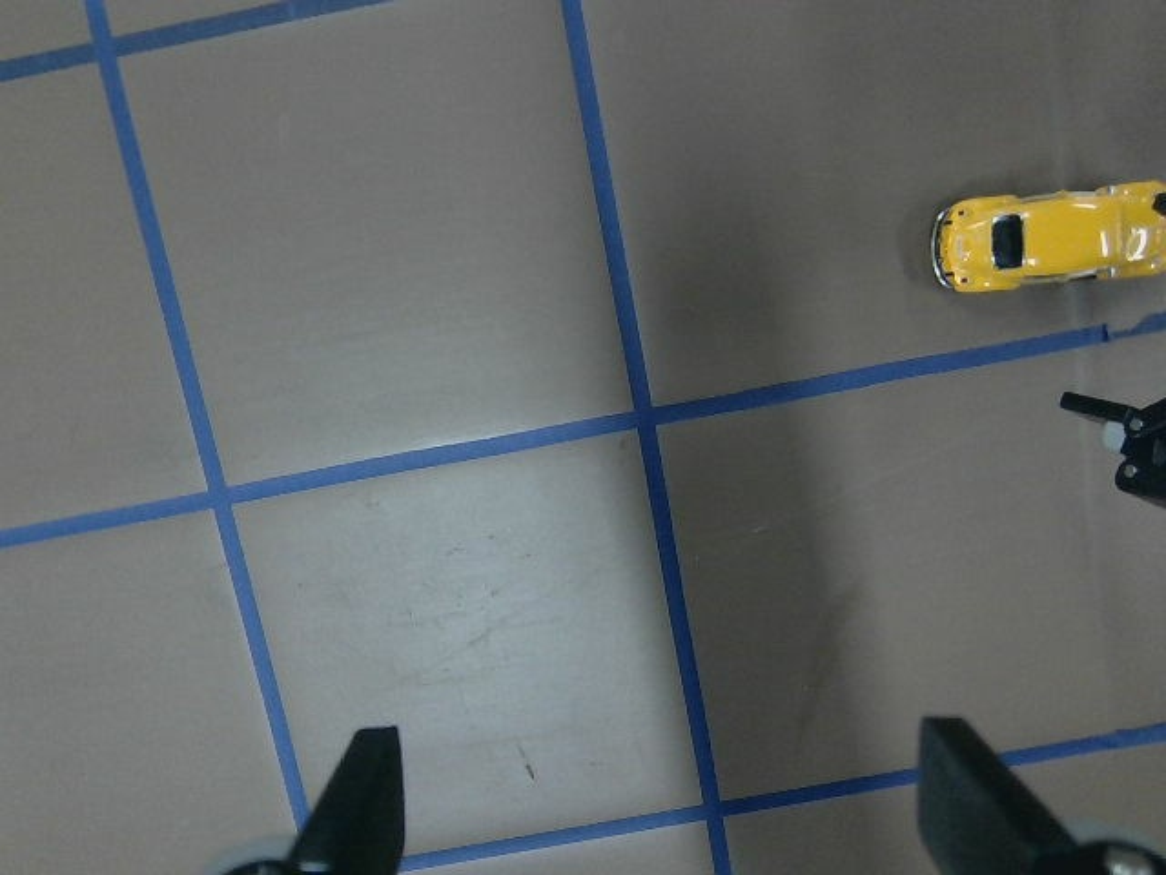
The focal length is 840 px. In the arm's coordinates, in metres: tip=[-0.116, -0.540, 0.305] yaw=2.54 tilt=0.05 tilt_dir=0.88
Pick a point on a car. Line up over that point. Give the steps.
Car: pixel (1006, 241)
Where the gripper would land: (612, 458)
Offset right in the image ≈ 0.194 m
Offset up in the image ≈ 0.113 m
Image right, in the arm's axes = (cos(yaw), sin(yaw)) = (cos(2.54), sin(2.54)) = (-0.824, 0.566)
Image up, in the arm's axes = (-sin(yaw), cos(yaw)) = (-0.566, -0.824)
Move = offset right * image right + offset up * image up = 0.194 * (-0.824, 0.566) + 0.113 * (-0.566, -0.824) = (-0.224, 0.017) m
New position = tip + move = (-0.116, -0.540) + (-0.224, 0.017) = (-0.340, -0.523) m
Length of the move = sqrt((-0.224)^2 + 0.017^2) = 0.225 m
Lined up before moving (within 0.02 m)? 0.225 >= 0.02, so no
